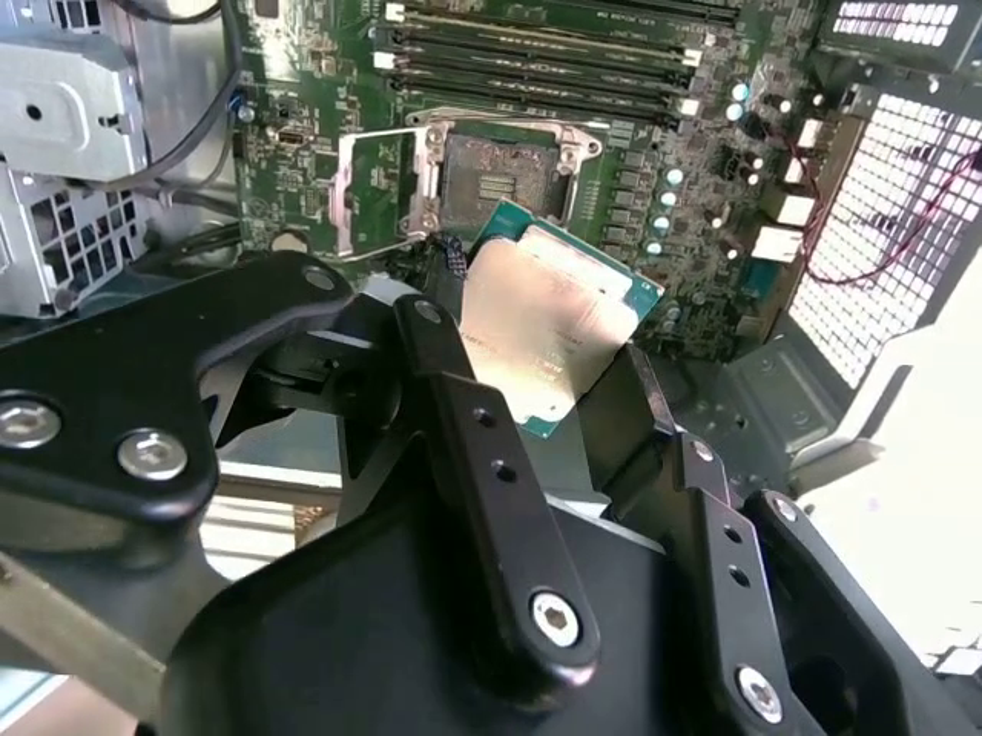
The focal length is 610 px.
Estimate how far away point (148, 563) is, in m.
0.06
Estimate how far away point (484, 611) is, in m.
0.06
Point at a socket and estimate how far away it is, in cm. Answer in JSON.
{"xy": [484, 184], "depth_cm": 32.9}
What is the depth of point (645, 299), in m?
0.15
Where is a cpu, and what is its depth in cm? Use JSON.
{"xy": [540, 328], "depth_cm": 15.0}
